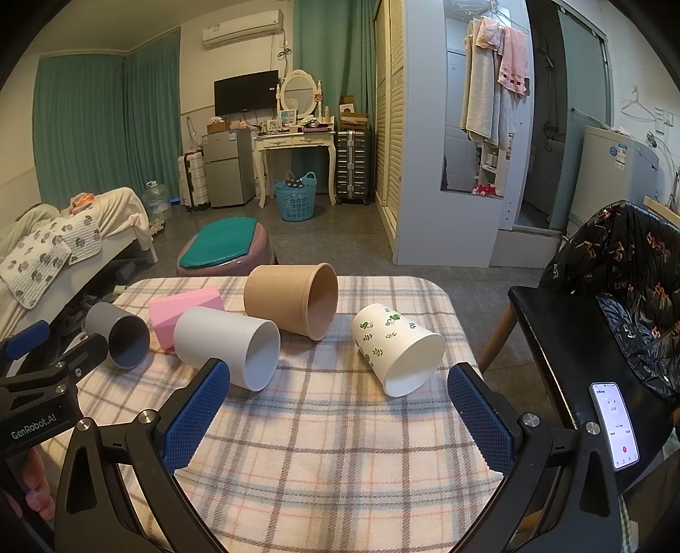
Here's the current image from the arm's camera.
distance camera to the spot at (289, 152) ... 232.8 cm
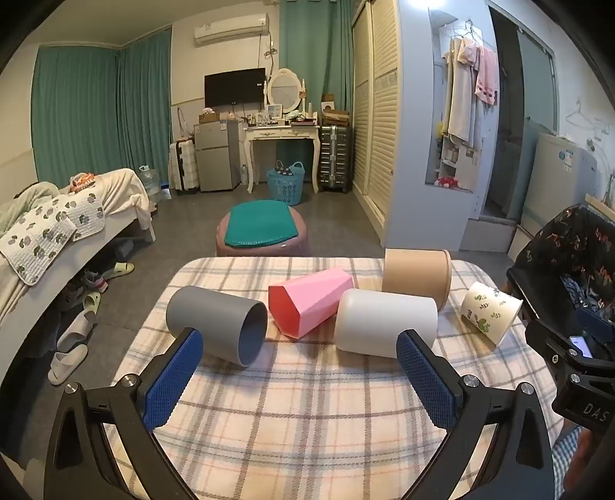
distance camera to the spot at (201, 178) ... 239.2 cm
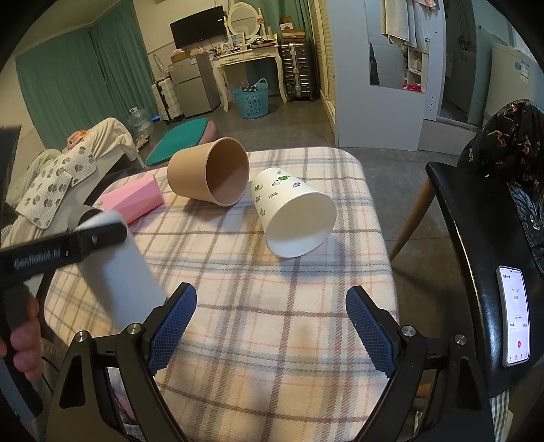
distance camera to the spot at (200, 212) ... 27.6 cm
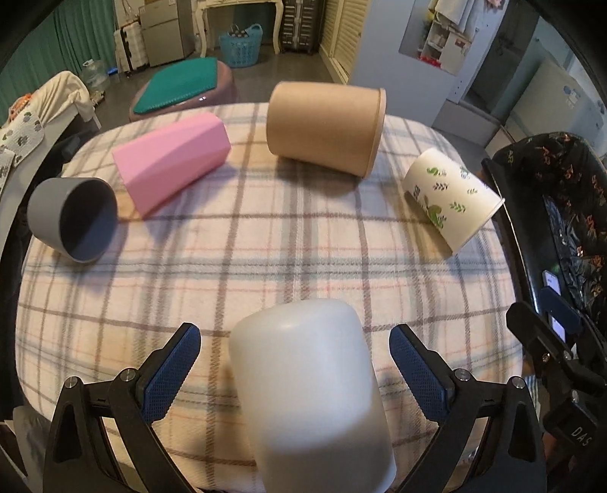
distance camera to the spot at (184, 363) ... 8.8 cm
